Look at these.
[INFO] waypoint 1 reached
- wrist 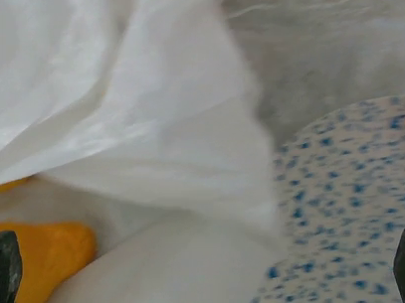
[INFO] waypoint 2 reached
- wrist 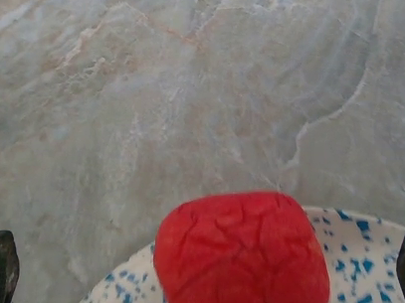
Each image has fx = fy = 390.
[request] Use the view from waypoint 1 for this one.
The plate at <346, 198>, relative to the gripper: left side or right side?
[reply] right
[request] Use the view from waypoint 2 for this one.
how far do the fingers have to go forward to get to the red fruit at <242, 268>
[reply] approx. 1.9 cm
